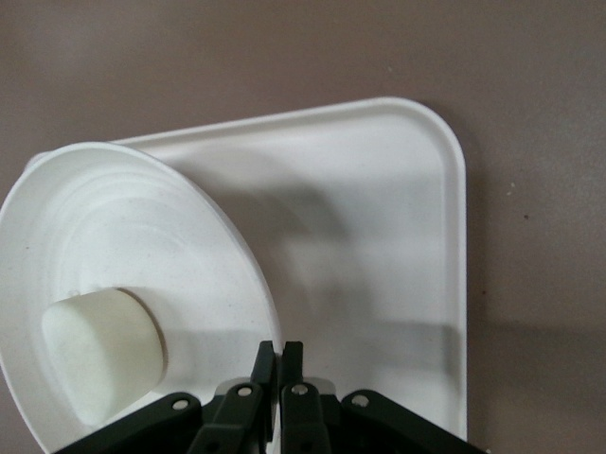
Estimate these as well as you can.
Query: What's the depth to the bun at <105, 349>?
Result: Seen from the camera, the bun at <105, 349> lies at a depth of 0.172 metres.
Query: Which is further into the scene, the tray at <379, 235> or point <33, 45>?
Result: Of the pair the tray at <379, 235> and point <33, 45>, the one farther out is point <33, 45>.
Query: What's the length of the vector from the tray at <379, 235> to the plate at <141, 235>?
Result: The real-world distance between the tray at <379, 235> and the plate at <141, 235> is approximately 0.122 metres.
